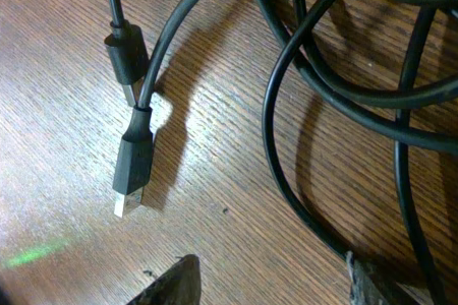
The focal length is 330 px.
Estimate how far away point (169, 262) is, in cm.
14.6
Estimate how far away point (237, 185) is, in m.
0.12
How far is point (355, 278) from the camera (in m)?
0.09
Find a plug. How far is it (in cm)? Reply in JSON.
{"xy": [131, 169], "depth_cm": 12.8}
